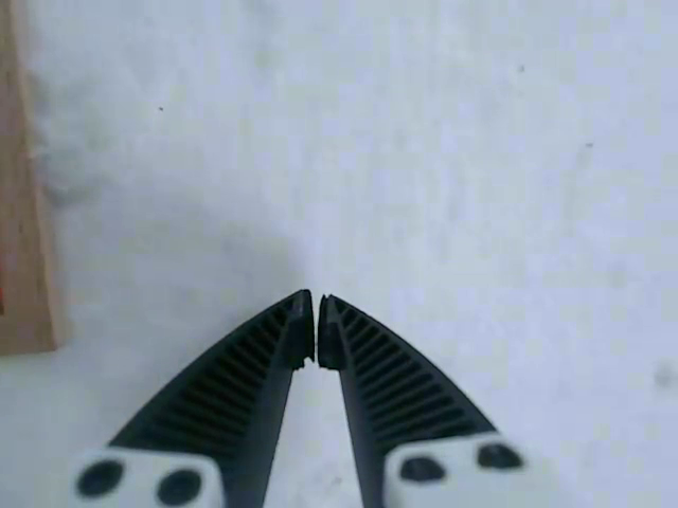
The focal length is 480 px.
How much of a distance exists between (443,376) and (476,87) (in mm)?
75

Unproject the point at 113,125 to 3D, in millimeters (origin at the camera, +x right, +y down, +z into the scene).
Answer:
(-53, -29, 116)

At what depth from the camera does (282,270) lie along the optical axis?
5.00 inches

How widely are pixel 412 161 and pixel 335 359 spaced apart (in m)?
0.055

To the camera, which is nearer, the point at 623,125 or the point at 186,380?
the point at 186,380

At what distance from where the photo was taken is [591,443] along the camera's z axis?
15.1cm

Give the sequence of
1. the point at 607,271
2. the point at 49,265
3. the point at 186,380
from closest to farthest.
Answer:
the point at 186,380
the point at 49,265
the point at 607,271

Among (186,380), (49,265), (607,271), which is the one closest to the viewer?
(186,380)

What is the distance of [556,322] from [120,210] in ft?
0.402

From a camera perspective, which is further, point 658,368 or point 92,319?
point 658,368

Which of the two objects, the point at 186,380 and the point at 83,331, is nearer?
the point at 186,380

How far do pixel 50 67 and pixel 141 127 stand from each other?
0.079 ft

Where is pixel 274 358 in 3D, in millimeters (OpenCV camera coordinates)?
(-13, 24, 104)

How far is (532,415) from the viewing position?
0.146m

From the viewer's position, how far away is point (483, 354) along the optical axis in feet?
0.453

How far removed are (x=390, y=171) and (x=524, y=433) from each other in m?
0.090

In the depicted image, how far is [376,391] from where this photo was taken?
3.75 inches

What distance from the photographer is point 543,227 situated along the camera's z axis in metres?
0.135

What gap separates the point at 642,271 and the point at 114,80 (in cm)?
15.4

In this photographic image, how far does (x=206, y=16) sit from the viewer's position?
116mm

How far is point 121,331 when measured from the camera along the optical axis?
12.4 centimetres

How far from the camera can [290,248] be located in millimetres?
126

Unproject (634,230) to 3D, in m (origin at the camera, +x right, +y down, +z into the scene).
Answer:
(0.086, -0.005, 0.139)
